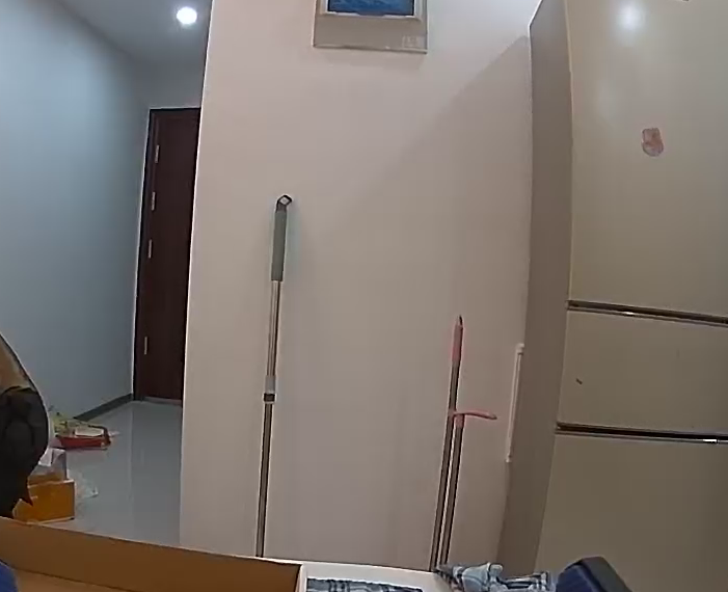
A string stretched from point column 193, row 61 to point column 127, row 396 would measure 2.47 m.
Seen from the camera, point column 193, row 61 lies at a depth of 4.22 m.
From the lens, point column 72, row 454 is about 2.97 m away.
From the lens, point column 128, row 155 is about 4.21 m away.
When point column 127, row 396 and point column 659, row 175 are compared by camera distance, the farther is point column 127, row 396.
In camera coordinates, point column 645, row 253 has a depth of 1.23 m.
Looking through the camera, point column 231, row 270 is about 1.77 m away.
